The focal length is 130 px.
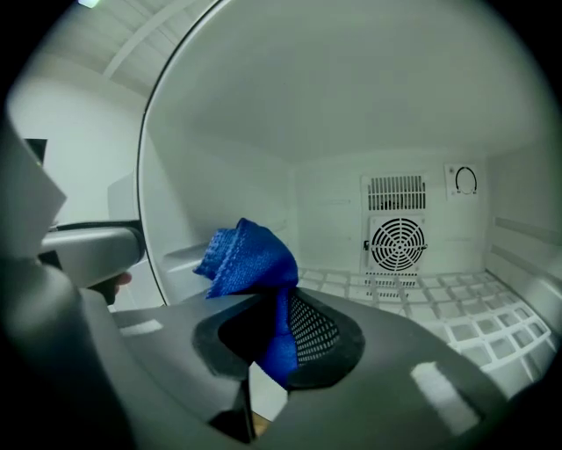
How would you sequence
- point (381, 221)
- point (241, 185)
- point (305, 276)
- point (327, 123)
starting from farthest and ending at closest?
point (305, 276) → point (381, 221) → point (241, 185) → point (327, 123)

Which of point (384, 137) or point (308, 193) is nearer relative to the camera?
point (384, 137)

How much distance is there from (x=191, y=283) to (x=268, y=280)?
0.212 ft

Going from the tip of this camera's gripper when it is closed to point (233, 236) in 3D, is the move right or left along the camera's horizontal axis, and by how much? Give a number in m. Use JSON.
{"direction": "left", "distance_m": 0.028}

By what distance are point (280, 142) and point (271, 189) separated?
0.069 metres

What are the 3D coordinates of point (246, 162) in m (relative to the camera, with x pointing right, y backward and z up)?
(-0.043, -0.143, 0.069)

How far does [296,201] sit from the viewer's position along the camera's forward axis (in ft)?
0.755

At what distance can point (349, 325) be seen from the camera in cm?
5.0

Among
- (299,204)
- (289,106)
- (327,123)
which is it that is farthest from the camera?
(299,204)

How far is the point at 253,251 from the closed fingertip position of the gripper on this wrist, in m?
0.040

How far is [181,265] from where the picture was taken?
85 mm

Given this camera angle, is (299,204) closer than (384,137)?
No

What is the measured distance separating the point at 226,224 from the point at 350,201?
0.569ft

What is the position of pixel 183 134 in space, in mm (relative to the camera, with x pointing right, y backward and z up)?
(-76, -76, 67)

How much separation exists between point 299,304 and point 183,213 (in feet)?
0.362

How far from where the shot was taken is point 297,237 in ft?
0.778

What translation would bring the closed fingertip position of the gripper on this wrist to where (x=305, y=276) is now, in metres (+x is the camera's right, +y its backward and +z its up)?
(0.041, -0.095, -0.033)

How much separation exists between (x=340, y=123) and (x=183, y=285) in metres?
0.197

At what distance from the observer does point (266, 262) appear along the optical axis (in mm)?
90

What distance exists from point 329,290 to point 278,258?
11.1cm

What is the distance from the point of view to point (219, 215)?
117 mm

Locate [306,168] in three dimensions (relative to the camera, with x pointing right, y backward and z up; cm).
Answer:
(3.9, -21.1, 9.0)

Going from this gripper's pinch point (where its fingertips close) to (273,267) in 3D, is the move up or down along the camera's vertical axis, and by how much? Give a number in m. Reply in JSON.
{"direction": "up", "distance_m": 0.020}

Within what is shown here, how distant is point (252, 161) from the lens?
0.494ft

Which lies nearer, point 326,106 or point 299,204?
point 326,106

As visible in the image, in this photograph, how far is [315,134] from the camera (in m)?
0.123

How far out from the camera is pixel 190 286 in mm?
90
